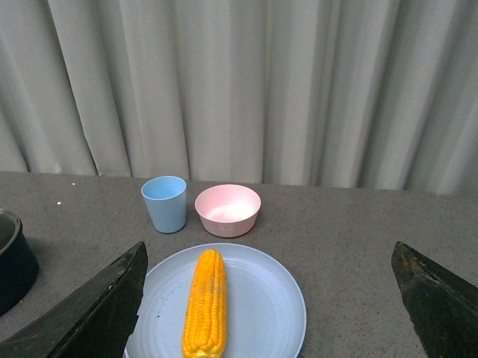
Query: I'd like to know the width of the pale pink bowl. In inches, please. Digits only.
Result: 4.4
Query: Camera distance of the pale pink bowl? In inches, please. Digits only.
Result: 23.2
